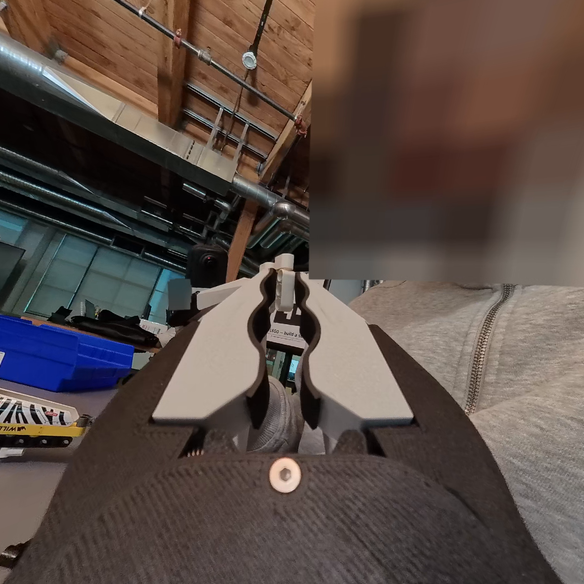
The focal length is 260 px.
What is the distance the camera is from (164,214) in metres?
4.62

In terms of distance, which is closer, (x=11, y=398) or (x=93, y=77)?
(x=11, y=398)

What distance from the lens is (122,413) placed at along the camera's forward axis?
6.4 centimetres

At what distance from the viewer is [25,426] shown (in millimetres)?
216

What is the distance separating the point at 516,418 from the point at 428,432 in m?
0.12

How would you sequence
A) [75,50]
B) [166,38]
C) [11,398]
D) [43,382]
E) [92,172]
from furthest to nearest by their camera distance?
1. [92,172]
2. [75,50]
3. [166,38]
4. [43,382]
5. [11,398]

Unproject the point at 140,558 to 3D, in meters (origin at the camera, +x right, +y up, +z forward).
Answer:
(-0.024, -0.042, 0.039)

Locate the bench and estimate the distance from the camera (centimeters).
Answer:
[19, 485], 19.3 centimeters

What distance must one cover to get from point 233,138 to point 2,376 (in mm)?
3453

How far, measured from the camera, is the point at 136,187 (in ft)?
14.05

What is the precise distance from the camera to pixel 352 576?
0.125 feet

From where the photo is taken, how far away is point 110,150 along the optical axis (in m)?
3.62

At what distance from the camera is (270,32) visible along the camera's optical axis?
2.23m

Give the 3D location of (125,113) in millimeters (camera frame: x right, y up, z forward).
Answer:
(-1555, 1646, 2451)

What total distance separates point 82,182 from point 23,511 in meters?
5.45

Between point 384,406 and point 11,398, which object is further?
point 11,398

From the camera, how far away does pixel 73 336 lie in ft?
1.56

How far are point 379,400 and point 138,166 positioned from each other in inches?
186.12
